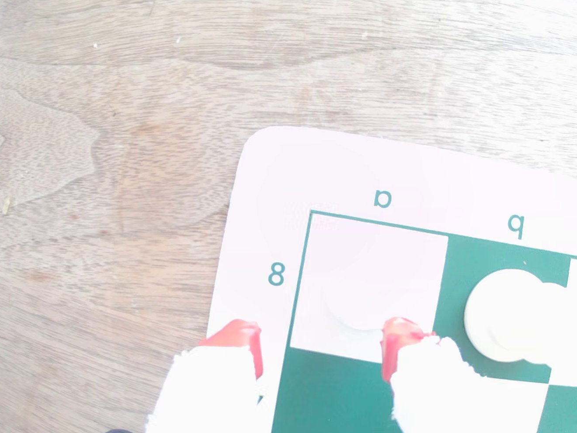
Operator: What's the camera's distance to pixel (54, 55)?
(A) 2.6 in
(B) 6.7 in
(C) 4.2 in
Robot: (B) 6.7 in
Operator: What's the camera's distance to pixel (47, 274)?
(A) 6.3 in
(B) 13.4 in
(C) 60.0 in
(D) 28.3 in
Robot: (A) 6.3 in
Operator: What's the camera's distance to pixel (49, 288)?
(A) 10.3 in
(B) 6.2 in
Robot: (B) 6.2 in
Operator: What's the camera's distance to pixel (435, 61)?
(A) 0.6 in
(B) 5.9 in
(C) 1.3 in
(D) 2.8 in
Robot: (B) 5.9 in
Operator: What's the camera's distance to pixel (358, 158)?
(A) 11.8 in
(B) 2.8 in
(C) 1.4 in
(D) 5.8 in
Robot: (D) 5.8 in
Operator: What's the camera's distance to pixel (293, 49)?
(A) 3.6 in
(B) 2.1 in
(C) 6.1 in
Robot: (C) 6.1 in
